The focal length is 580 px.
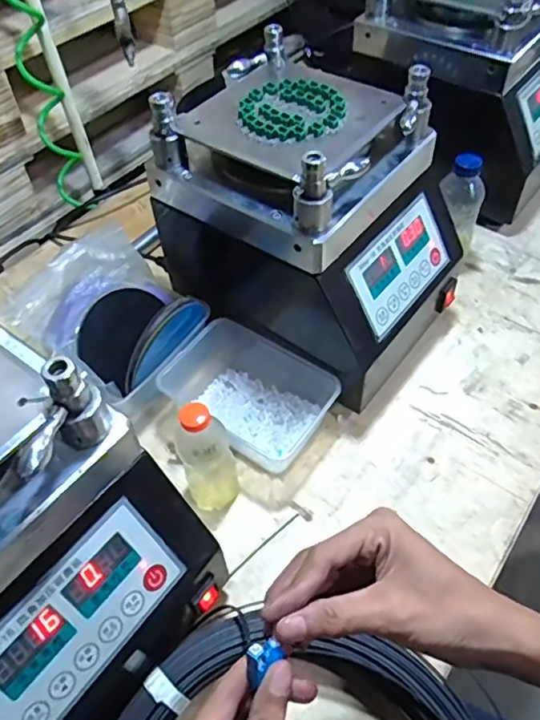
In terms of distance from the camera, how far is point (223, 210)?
55.0 cm

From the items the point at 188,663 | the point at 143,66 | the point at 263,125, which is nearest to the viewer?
the point at 188,663

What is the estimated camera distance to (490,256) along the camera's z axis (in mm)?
832

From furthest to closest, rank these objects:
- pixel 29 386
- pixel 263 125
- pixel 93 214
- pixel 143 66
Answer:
pixel 143 66 > pixel 93 214 > pixel 263 125 > pixel 29 386

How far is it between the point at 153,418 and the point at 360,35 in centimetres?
57.4

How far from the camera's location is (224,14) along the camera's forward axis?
3.807ft

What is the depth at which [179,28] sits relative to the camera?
1.025 meters

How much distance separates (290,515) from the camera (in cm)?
59.3

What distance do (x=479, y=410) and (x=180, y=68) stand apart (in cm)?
82.9

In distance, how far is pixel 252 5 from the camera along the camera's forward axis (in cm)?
114.2

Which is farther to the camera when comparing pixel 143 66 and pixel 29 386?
pixel 143 66

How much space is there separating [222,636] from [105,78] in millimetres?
872

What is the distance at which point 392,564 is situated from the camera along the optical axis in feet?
1.099

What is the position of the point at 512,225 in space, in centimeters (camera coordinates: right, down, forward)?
(35.0, -19.4, 83.6)

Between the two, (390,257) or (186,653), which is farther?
(390,257)

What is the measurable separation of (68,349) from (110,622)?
29.9 centimetres

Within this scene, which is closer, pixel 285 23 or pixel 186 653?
pixel 186 653

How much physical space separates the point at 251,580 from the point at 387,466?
0.187 meters

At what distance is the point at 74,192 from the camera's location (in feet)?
3.347

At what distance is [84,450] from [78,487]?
2.6 centimetres

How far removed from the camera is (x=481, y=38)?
0.705m

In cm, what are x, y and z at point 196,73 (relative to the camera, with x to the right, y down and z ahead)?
(-14.3, -56.0, 113.3)

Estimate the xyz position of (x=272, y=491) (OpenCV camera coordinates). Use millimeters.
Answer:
(2, 139, 611)
